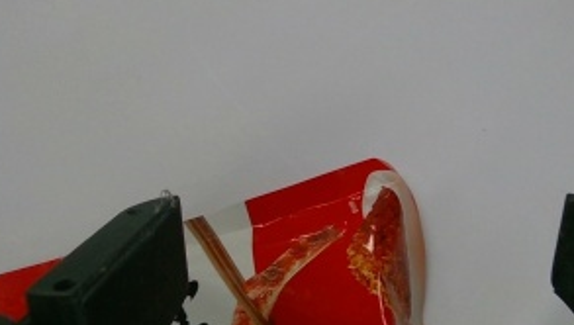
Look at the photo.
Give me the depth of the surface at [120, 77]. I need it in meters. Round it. 0.24 meters, roughly.
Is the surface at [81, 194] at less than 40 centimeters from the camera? Yes
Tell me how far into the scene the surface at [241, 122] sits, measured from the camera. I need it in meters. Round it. Maybe 0.20 meters.
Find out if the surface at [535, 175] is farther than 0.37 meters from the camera No
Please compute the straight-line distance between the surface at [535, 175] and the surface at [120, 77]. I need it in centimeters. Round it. Looks like 21 centimeters.
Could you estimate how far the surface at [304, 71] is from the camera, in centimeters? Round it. Roughly 22 centimeters from the viewpoint.
